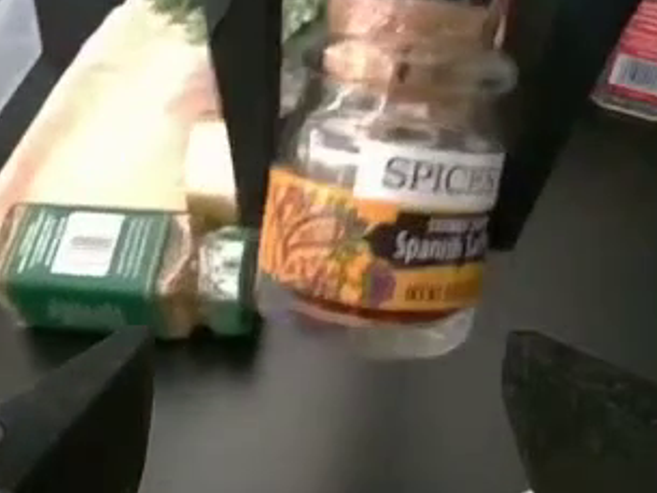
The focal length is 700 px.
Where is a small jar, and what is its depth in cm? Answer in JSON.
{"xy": [393, 153], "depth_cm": 11.1}
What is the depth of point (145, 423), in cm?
10.0
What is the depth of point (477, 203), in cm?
11.8
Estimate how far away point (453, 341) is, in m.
0.13
